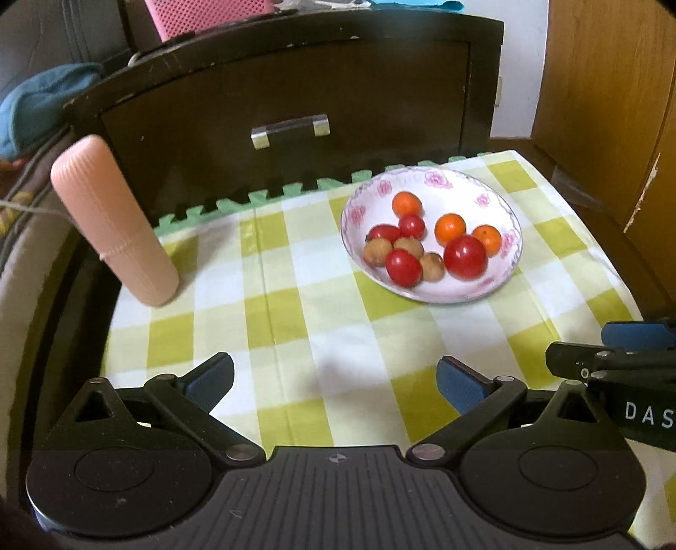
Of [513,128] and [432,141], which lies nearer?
[432,141]

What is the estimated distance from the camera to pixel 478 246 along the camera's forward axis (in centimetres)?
26.2

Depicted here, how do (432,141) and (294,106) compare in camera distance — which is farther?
(432,141)

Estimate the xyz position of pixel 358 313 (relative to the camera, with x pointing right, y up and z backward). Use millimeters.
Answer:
(19, -25, -289)

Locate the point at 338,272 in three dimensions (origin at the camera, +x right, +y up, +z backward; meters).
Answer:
(0.001, 0.013, -0.318)

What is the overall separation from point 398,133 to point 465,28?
17.1cm

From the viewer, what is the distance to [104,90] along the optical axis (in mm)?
239

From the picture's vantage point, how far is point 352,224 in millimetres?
318

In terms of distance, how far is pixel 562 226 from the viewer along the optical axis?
31.6cm

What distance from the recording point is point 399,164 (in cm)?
40.5

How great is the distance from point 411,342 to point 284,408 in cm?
12.1

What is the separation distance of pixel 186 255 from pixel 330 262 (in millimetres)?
179

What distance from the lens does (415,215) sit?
307 mm

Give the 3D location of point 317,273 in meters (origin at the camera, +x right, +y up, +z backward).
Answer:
(-0.020, 0.012, -0.319)

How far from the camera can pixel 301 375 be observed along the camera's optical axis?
0.849 ft

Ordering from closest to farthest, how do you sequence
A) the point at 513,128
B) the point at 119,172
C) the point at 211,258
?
the point at 119,172, the point at 211,258, the point at 513,128

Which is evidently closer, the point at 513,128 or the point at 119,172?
the point at 119,172

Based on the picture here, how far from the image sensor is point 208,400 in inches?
4.55

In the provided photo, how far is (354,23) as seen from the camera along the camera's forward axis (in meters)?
0.25

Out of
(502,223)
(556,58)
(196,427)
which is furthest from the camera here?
(556,58)

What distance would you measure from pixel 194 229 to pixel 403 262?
0.894ft

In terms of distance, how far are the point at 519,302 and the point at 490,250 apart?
59 millimetres

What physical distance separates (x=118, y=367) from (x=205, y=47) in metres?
0.35
